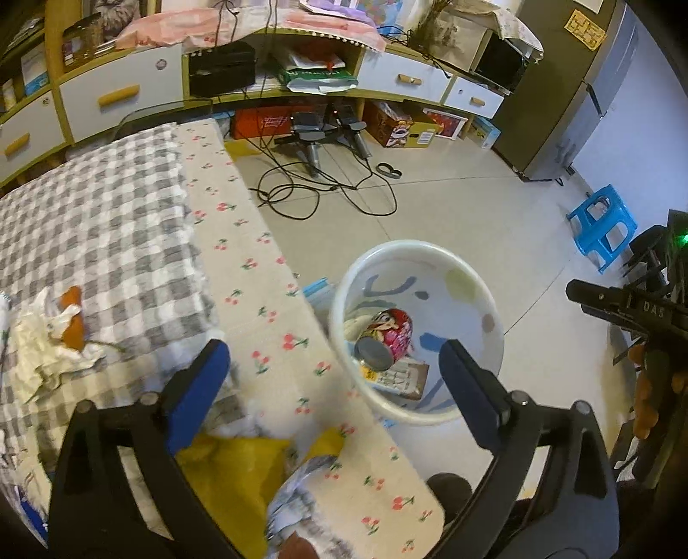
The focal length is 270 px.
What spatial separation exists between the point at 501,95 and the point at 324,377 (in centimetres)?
159.0

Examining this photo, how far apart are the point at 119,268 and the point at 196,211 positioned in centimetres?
9.4

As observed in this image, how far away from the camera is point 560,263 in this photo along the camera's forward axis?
90.2 centimetres

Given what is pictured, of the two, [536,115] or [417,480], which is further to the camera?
[536,115]

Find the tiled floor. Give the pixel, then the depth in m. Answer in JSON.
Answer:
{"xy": [472, 206], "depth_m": 0.895}

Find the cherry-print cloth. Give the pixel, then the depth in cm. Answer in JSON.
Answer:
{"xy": [258, 274], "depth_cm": 21.0}

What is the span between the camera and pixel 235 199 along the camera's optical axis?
0.248 m

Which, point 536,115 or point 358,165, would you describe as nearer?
point 358,165

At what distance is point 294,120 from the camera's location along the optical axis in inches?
27.53

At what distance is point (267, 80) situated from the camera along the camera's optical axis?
657mm

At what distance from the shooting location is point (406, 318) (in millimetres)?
333

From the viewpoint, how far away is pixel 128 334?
15.1cm

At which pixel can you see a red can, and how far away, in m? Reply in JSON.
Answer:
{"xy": [388, 340], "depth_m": 0.285}

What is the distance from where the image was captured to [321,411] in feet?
0.536

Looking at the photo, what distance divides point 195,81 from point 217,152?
483 mm

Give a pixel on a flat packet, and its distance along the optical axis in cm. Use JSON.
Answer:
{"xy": [402, 378], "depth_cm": 29.6}

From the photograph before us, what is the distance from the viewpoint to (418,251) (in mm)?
275

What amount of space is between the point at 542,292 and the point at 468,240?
37.9cm

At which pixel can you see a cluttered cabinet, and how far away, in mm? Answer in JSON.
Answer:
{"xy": [400, 78], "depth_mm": 761}

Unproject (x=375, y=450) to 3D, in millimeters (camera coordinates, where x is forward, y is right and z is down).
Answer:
(153, 29, 127)

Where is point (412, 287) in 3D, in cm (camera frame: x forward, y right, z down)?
(33.3, 10.3, 2.3)

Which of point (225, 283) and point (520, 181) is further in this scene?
point (520, 181)

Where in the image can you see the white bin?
(413, 332)
